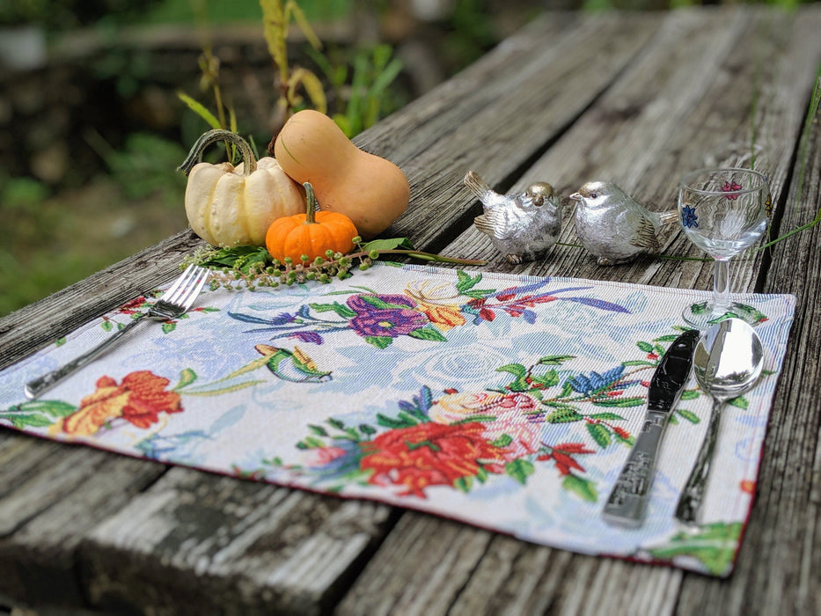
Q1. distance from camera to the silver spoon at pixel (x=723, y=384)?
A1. 78.8 cm.

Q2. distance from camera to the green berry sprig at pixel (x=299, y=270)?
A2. 98.2 cm.

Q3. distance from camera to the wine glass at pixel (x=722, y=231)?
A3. 87.5 cm.

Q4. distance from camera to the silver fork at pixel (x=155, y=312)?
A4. 92.0 cm.

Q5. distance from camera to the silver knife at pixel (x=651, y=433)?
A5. 75.4 cm.

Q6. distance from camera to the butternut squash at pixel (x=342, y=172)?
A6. 105.1 cm.

